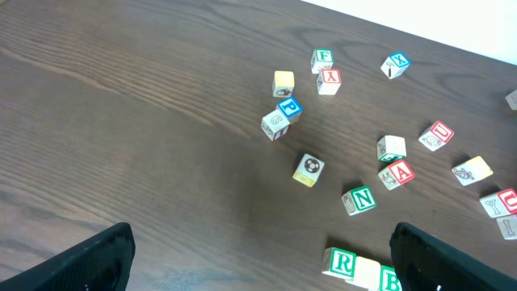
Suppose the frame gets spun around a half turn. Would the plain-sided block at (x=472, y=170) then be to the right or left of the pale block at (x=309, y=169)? Left.
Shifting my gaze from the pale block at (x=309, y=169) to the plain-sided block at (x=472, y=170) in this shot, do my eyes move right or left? Right.
